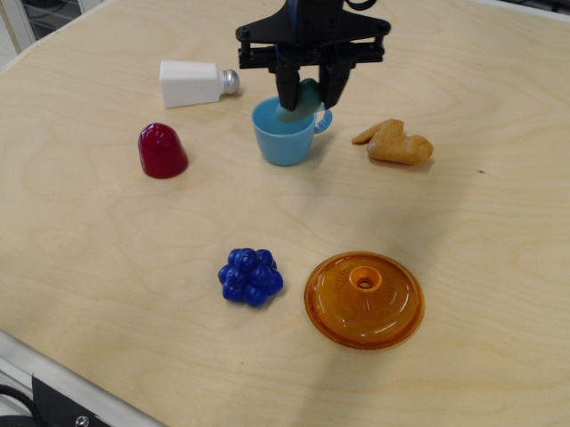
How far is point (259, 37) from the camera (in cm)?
35.0
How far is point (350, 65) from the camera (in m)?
0.369
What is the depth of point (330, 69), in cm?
37.7
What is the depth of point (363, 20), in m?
0.363
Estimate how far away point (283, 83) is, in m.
0.375
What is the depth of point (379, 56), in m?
0.378
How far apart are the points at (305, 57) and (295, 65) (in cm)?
1.2
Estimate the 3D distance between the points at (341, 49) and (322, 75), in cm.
4.2
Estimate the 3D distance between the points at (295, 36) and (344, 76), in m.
0.048
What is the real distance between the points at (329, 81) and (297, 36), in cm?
5.0
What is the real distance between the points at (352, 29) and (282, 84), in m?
0.059
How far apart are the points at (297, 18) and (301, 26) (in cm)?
0.6
